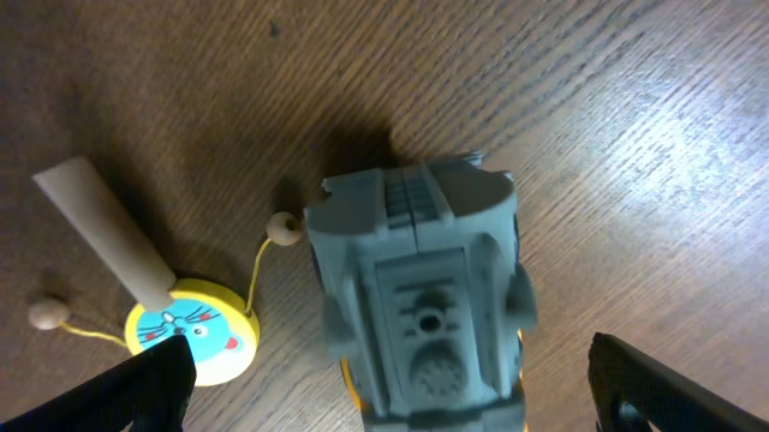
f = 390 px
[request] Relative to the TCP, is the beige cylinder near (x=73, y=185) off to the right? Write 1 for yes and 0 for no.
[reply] 0
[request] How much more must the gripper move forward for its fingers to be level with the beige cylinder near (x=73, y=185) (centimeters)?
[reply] About 4.2 cm.
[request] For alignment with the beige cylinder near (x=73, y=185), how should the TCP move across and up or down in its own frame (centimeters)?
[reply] Left 9.7 cm, up 2.9 cm.
